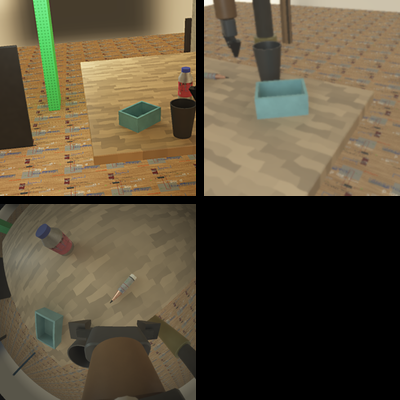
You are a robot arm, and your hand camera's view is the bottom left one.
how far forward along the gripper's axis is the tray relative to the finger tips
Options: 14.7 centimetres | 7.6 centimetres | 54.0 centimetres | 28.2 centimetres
7.6 centimetres
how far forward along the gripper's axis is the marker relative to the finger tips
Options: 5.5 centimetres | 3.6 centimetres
5.5 centimetres
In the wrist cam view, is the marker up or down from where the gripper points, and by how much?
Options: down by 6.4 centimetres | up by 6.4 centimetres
up by 6.4 centimetres
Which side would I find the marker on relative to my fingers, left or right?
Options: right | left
right
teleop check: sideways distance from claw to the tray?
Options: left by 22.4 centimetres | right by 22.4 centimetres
left by 22.4 centimetres
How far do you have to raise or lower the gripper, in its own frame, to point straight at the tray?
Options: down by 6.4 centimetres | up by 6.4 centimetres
down by 6.4 centimetres
